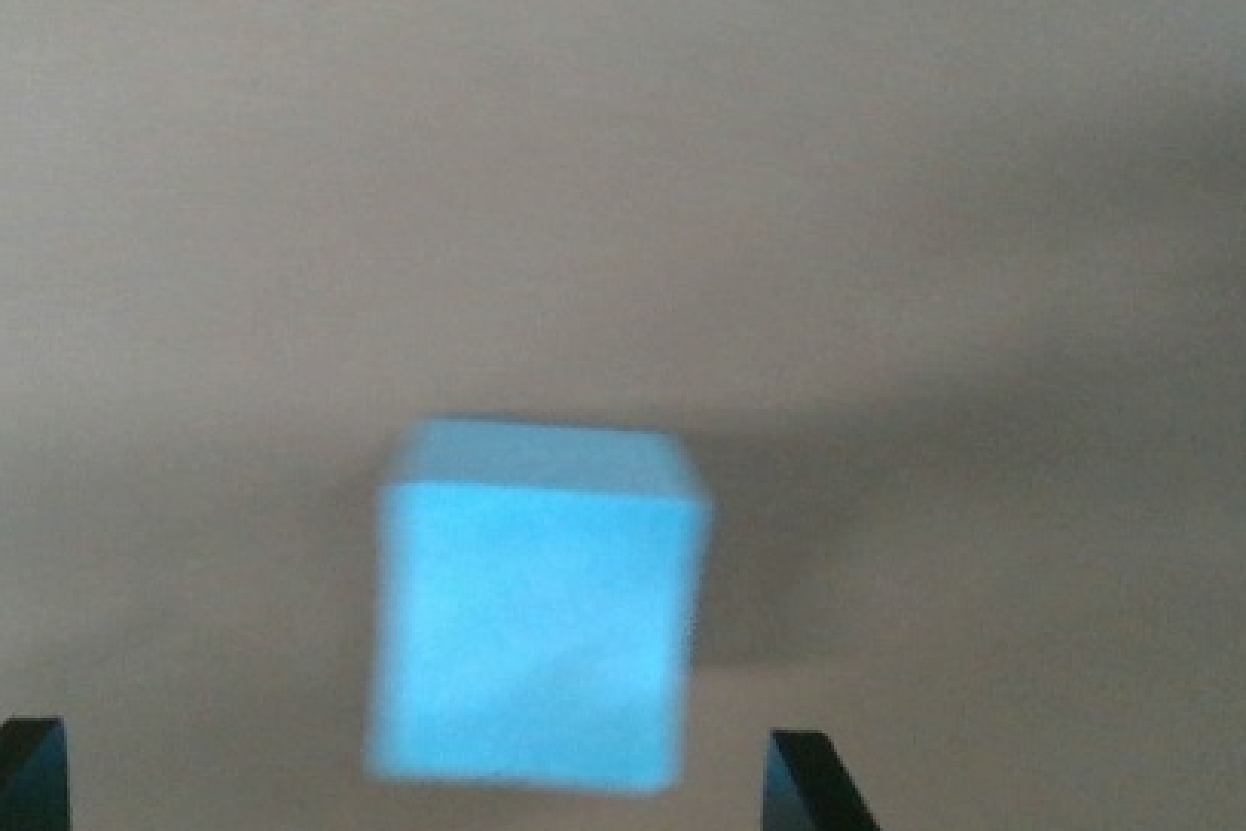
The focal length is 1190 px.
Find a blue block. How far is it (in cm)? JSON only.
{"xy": [535, 606], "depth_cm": 22.9}
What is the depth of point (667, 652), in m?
0.23
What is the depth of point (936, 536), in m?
0.28
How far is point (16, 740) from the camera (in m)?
0.14
